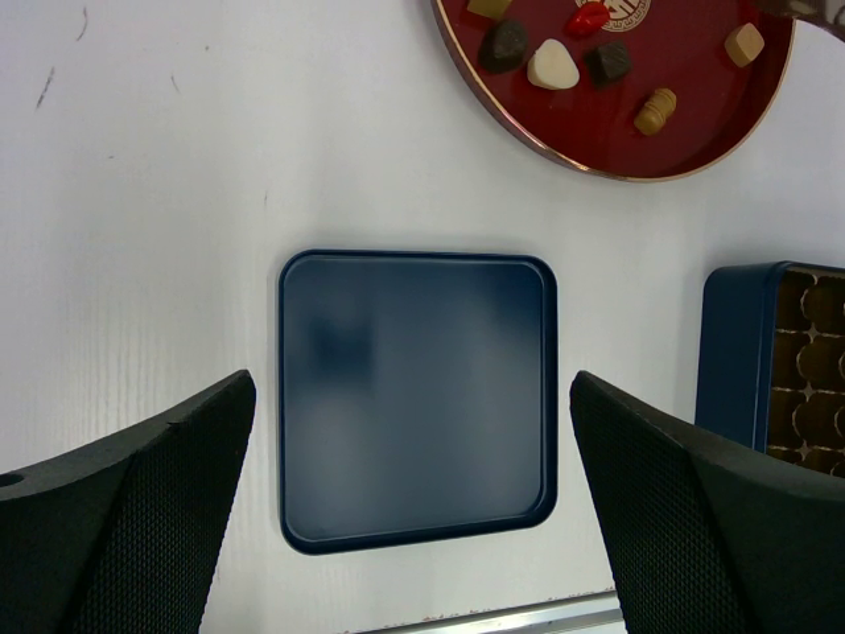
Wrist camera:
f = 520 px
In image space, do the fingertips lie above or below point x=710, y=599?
Above
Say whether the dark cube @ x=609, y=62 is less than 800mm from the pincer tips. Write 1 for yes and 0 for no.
1
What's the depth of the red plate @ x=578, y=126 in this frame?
~367mm
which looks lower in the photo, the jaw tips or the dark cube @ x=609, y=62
The jaw tips
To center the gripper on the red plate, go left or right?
Right
